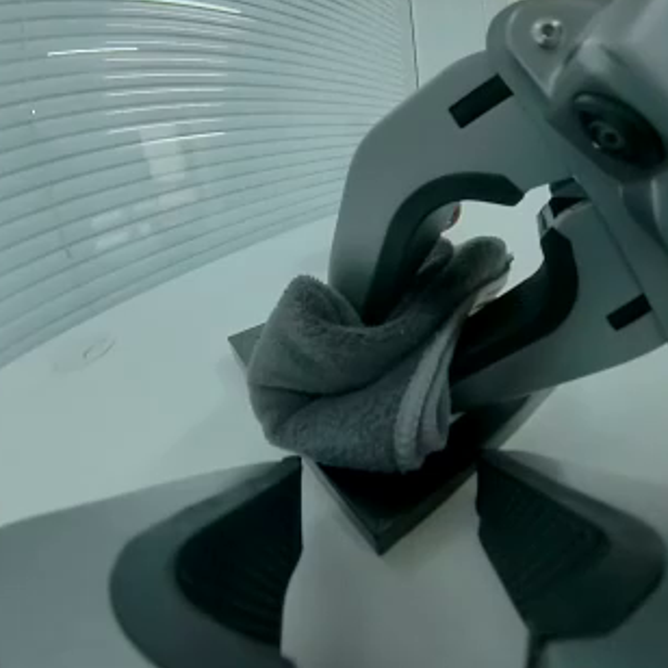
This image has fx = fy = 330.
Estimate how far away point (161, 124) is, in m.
0.31
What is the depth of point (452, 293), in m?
0.13
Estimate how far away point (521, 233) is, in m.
0.40
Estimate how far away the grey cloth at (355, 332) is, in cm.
12.1
